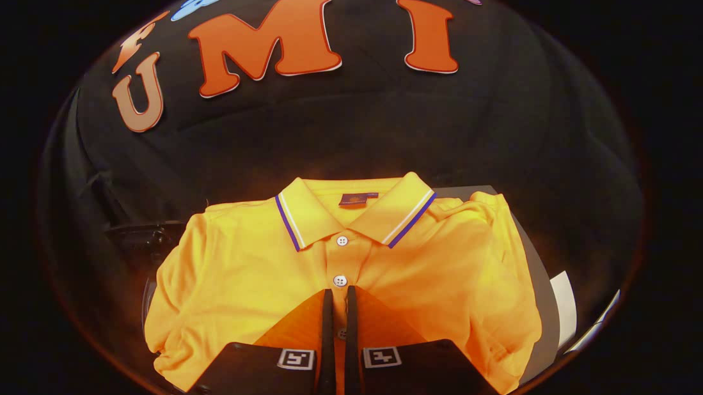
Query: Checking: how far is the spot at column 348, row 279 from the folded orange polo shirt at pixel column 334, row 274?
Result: 14 millimeters
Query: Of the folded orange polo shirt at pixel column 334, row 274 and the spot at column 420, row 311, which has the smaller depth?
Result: the spot at column 420, row 311
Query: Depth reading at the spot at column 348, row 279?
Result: 171 millimeters
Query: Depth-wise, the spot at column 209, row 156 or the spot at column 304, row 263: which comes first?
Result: the spot at column 304, row 263
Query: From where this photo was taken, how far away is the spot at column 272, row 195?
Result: 695 millimeters
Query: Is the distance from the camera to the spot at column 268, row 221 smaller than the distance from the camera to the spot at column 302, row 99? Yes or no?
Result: yes
